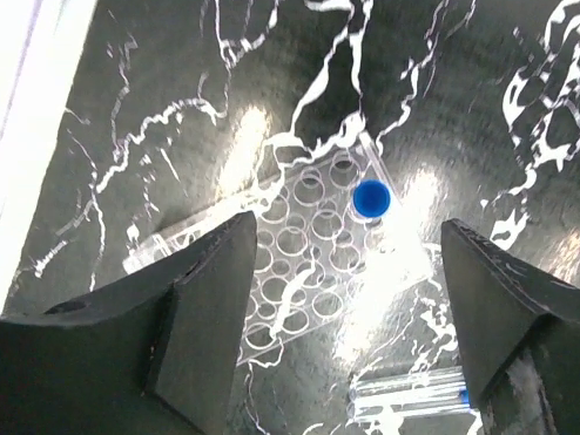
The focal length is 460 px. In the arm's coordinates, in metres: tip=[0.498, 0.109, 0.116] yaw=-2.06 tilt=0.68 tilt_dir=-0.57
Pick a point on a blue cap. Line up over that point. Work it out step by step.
Blue cap: pixel (370, 195)
Going straight down, the gripper lands at: (341, 167)
Error right in the image ≈ 0.008 m
Error up in the image ≈ 0.006 m (measured in the arm's xy plane; from this camera angle, the point appears below the landing spot)
Image right, in the arm's axes = (cos(yaw), sin(yaw)) = (cos(-2.06), sin(-2.06)) = (-0.470, -0.883)
Image up, in the arm's axes = (-sin(yaw), cos(yaw)) = (0.883, -0.470)
Move = error right × image right + error up × image up = 0.008 × (-0.470, -0.883) + 0.006 × (0.883, -0.470) = (0.002, -0.010) m
New position = tip + move = (0.498, 0.109) + (0.002, -0.010) = (0.500, 0.099) m
Distance to move = √(0.002² + (-0.010)²) = 0.010 m
Lined up before the move (within 0.02 m)? 0.010 < 0.02, so yes
